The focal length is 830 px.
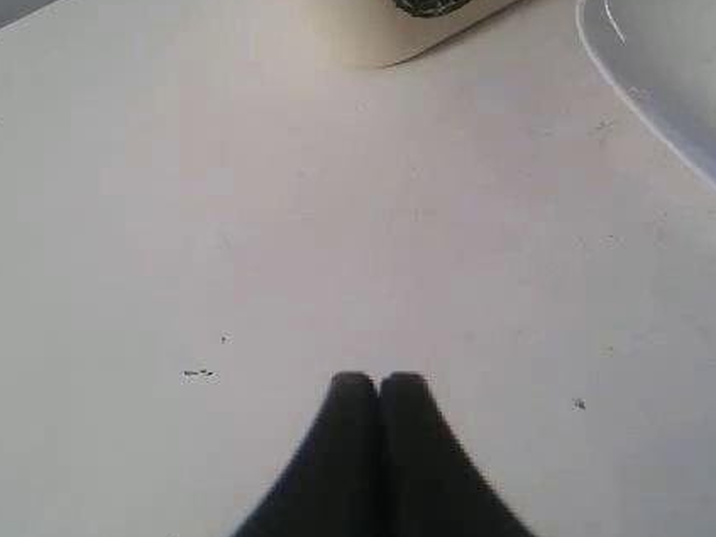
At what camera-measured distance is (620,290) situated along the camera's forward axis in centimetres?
28.9

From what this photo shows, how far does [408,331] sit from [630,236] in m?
0.088

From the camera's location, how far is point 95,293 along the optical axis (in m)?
0.396

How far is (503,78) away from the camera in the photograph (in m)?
0.393

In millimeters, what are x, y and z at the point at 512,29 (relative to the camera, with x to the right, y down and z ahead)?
(78, -121, 417)

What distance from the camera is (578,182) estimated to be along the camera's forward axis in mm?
330

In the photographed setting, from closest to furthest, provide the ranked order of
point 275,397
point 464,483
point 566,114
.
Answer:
point 464,483 → point 275,397 → point 566,114

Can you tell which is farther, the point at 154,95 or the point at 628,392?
the point at 154,95

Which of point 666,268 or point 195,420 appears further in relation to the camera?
point 195,420

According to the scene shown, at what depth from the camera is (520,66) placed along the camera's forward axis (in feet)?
1.292

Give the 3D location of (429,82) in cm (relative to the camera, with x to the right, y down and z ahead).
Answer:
(3.6, -9.3, 41.3)

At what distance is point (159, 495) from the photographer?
0.994ft

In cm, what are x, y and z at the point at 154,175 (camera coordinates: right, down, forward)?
(-10.9, -5.0, 44.8)

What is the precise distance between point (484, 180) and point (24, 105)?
365 mm

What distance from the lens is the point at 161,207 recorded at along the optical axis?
42.6 centimetres

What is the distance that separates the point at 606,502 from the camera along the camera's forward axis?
242mm

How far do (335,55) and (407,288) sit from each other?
16.6cm

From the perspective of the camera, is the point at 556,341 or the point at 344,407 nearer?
the point at 344,407

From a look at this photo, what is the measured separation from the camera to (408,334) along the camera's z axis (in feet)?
1.014

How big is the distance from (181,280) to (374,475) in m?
0.300

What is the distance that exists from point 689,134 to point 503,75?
0.100m

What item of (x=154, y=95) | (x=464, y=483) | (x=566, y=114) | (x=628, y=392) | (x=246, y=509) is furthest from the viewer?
(x=154, y=95)

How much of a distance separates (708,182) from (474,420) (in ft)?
0.413
